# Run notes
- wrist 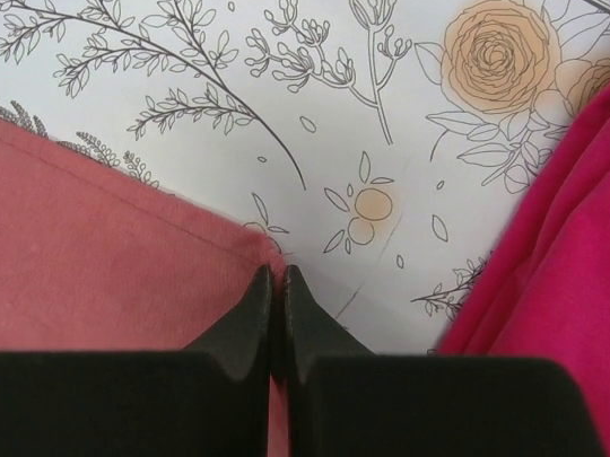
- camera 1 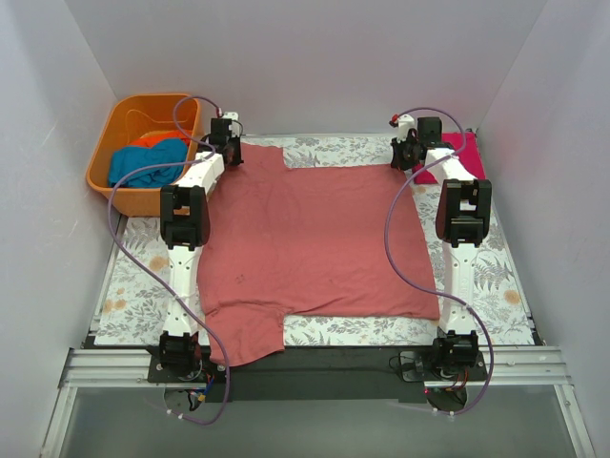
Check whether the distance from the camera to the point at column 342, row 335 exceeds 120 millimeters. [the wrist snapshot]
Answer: No.
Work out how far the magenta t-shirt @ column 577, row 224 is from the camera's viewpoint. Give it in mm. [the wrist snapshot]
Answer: 129 millimeters.
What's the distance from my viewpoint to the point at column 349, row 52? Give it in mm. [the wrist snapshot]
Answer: 149 millimeters.
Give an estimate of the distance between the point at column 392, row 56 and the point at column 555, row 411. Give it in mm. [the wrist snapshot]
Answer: 138 millimeters.
